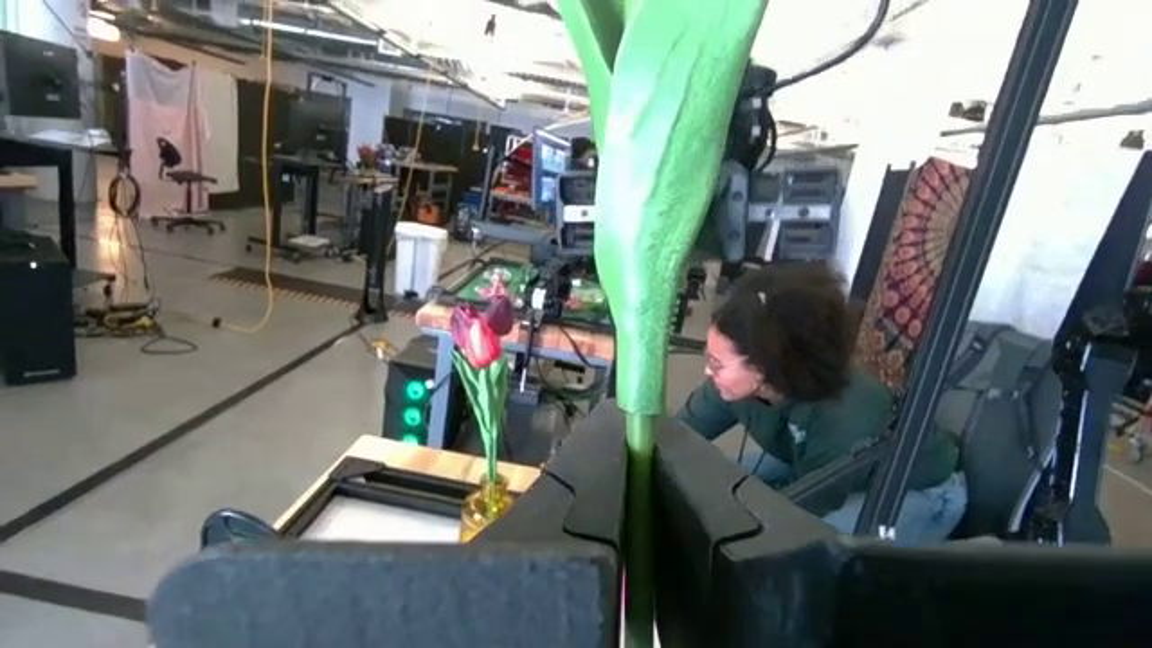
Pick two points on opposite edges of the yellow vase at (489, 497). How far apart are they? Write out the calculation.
Physical size ≈ 7.4 cm
Opposite edges: (460, 527), (506, 481)
Apparent size = √((506 - 460)² + (527 - 481)²) = 65 px
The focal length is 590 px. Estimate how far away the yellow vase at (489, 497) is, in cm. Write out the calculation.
Depth = focal length · physical size / apparent size = 590 · 7.4 / 65 = 67.2 cm
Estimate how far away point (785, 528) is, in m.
0.06
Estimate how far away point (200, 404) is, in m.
2.70
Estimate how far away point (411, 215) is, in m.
5.28
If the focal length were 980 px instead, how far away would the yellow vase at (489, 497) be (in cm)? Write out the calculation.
Depth = focal length · physical size / apparent size = 980 · 7.4 / 65 = 111.6 cm
